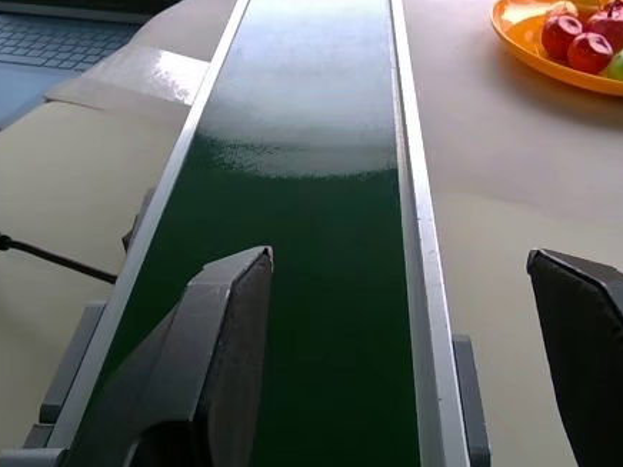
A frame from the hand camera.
Input: How far off is the spot at pixel [163, 106] from whoever took this picture in cm?
Output: About 38.7 centimetres
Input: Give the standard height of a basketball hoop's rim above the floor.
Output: 10 feet (about 3.05 meters)
Input: Measure how far the green conveyor belt at pixel [315, 224] and the spot at pixel [226, 182] are from each other. In cm, please.
Output: About 3.6 centimetres
Input: please estimate depth for the green conveyor belt at pixel [315, 224]
In cm, please.
Output: About 16.7 centimetres
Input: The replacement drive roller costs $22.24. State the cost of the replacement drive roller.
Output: $22.24
Input: What is the true 3D distance from the spot at pixel [82, 397] to the spot at pixel [382, 119] in cm?
Output: About 13.1 centimetres
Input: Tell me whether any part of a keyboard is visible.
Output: Yes, part of a keyboard is visible at the upper left.
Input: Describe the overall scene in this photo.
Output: A dark green belt with silver metal rails runs away from the camera across a pale surface, with dark gripper fingers in the foreground. An orange plate holding shiny red, fruit-like items sits at the upper right. Part of a laptop keyboard is visible at the upper left.
